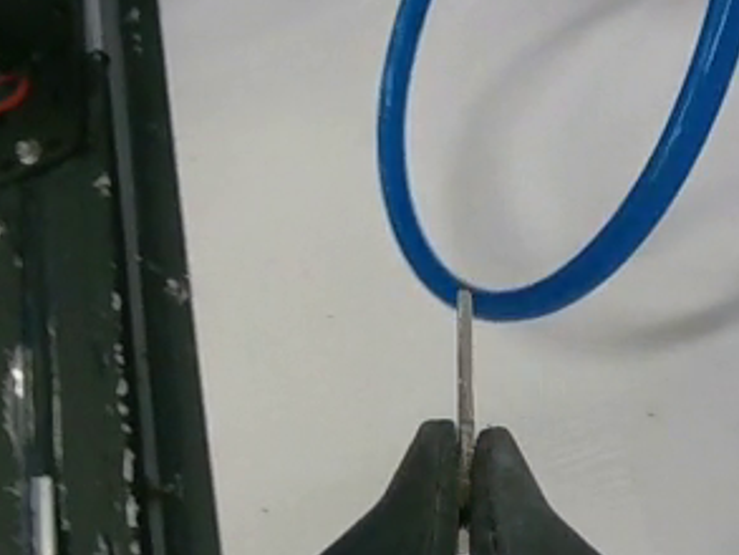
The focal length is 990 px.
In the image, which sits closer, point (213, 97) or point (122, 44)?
point (213, 97)

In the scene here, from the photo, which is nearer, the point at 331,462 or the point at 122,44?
the point at 331,462

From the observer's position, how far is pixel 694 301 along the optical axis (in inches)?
15.75

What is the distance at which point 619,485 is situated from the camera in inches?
15.21

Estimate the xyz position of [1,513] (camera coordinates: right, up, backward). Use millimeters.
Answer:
(-187, -121, -518)

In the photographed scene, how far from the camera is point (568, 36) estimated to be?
1.566ft

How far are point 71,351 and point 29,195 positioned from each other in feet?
0.364

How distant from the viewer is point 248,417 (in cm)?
47.9

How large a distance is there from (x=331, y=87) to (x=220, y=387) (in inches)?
6.61

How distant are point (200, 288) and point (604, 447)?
23.1 centimetres

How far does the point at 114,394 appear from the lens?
1.699 feet

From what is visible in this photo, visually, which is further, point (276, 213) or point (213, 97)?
point (213, 97)

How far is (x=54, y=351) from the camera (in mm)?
547

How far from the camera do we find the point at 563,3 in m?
0.486

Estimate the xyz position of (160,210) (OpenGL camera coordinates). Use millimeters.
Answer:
(-114, 36, -562)

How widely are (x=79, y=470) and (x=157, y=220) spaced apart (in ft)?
0.463

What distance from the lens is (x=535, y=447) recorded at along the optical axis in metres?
0.408

